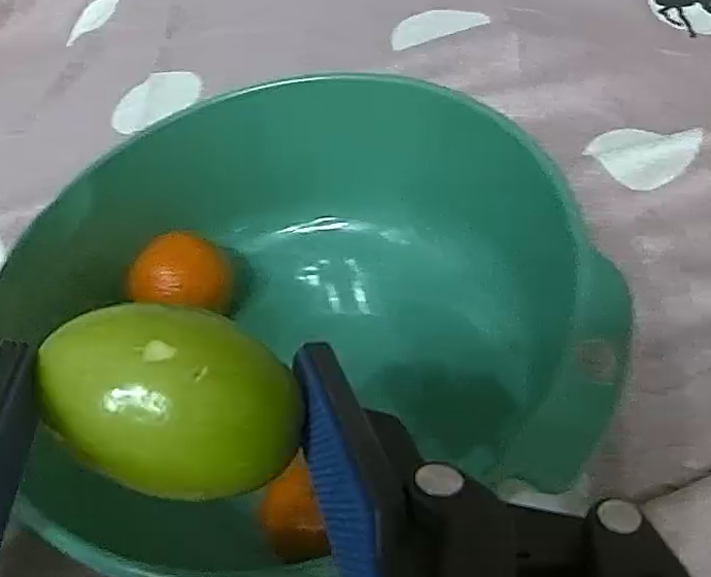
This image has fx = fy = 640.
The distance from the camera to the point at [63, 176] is 37.6 cm.
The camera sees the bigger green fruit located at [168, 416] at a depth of 9.6 cm.
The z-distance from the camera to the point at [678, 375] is 22.6 cm.
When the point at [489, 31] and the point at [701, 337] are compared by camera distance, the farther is the point at [489, 31].
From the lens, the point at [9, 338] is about 20.7 cm away.
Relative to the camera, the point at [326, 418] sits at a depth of 10.1 cm.
